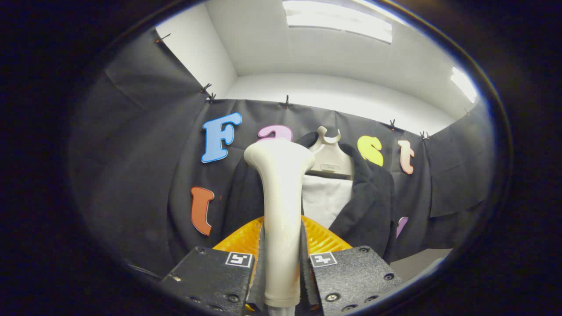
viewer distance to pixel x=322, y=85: 134 centimeters.
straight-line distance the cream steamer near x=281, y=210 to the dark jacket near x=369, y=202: 21 centimeters.
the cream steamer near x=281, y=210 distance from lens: 11 centimeters.
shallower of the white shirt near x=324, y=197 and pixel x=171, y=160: The white shirt near x=324, y=197.
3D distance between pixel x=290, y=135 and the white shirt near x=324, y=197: 52 centimeters.
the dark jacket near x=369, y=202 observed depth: 23 centimeters.
